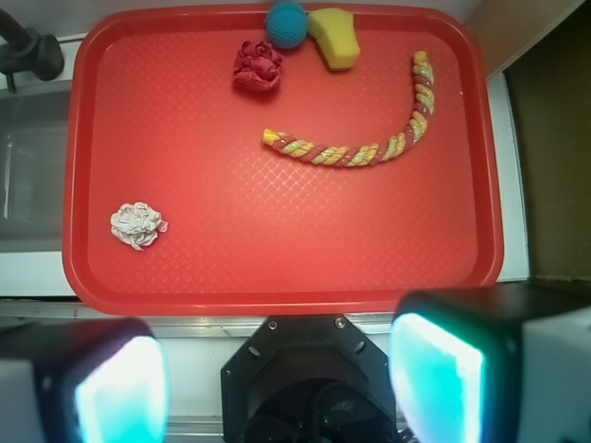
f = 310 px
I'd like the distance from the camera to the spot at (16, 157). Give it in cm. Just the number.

31.0

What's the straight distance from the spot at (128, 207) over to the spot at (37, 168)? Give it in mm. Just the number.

122

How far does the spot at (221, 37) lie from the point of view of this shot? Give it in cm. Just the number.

33.7

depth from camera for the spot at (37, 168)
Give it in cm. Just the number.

31.1

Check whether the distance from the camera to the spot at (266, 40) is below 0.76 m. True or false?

true

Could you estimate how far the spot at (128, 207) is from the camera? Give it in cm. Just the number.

30.2

